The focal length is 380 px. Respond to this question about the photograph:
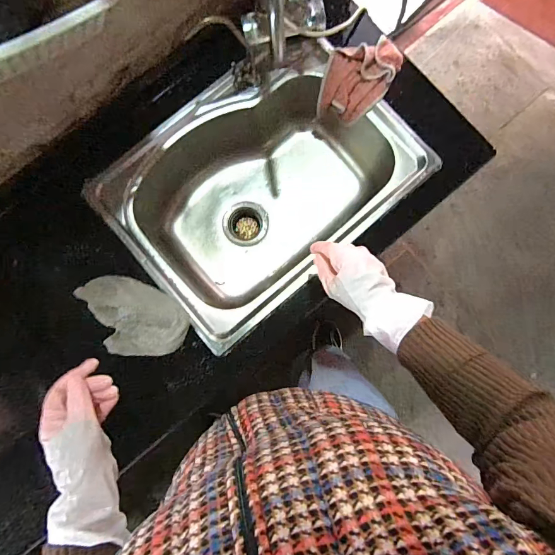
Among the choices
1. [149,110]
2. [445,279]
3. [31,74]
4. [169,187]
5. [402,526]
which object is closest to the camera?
[402,526]

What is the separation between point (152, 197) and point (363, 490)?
717 millimetres

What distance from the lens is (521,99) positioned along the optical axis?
4.955 feet

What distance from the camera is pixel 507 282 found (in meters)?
1.506

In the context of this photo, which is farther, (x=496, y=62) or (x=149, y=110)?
(x=496, y=62)

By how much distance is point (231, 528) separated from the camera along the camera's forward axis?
0.828ft

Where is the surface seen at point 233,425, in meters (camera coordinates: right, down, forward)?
(-0.049, 0.162, 0.419)

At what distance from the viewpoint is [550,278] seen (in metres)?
1.504

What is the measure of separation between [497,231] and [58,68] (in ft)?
4.973

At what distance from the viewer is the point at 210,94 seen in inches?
29.76

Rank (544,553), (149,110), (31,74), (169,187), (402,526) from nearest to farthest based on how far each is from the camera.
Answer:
(544,553) < (402,526) < (31,74) < (149,110) < (169,187)

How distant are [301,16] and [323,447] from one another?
0.693 m

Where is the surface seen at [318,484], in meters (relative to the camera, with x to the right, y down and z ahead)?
(0.028, 0.141, 0.260)

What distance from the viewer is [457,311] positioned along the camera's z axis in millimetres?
1456

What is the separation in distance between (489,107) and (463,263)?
625 millimetres

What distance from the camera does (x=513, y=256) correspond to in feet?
4.947

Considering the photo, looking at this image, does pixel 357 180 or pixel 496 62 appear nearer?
pixel 357 180

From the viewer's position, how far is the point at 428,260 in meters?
1.464

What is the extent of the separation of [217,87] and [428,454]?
0.725 metres

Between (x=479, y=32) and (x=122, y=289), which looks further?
(x=479, y=32)

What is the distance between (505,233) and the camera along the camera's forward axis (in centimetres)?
150.6

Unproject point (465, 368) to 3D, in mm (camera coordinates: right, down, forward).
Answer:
(206, 100, 418)

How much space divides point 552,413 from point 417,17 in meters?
1.708
